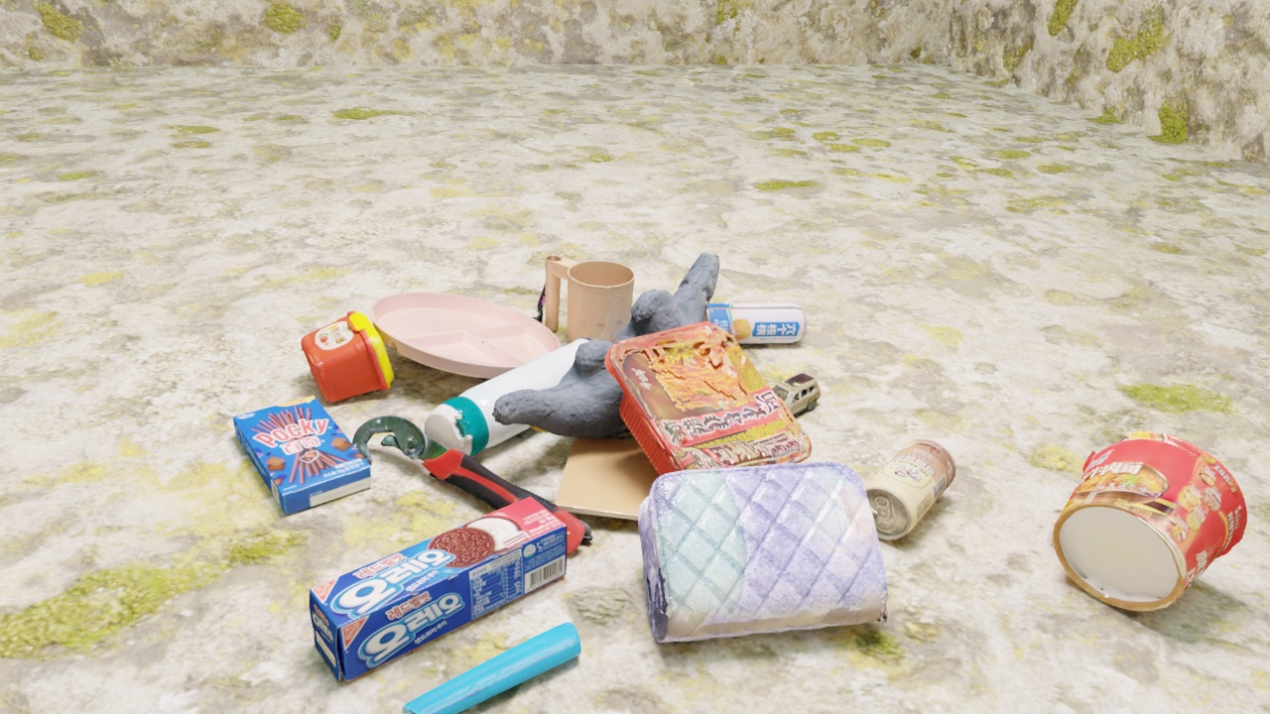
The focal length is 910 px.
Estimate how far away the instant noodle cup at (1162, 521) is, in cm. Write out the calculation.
Edge pixels: (1076, 585), (1209, 453)
Real span across the line of sight ~ 16.6 cm
Apparent span = sqrt((1209 - 1076)**2 + (585 - 453)**2) = 187 px
Distance from the camera = focal length * real span / apparent span = 910 * 16.6 / 187 = 80.8 cm
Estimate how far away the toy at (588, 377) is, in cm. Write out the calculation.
Edge pixels: (496, 420), (718, 259)
Real span across the line of sight ~ 29.7 cm
Apparent span = sqrt((718 - 496)**2 + (420 - 259)**2) = 274 px
Distance from the camera = focal length * real span / apparent span = 910 * 29.7 / 274 = 98.6 cm
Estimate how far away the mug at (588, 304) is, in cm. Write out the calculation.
Edge pixels: (544, 298), (633, 298)
Real span across the line of sight ~ 11.2 cm
Apparent span = 633 - 544 = 89 px
Distance from the camera = focal length * real span / apparent span = 910 * 11.2 / 89 = 114.5 cm
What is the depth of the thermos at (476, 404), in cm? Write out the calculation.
Edge pixels: (424, 422), (587, 341)
Real span across the line of sight ~ 19.7 cm
Apparent span = sqrt((587 - 424)**2 + (422 - 341)**2) = 182 px
Distance from the camera = focal length * real span / apparent span = 910 * 19.7 / 182 = 98.5 cm
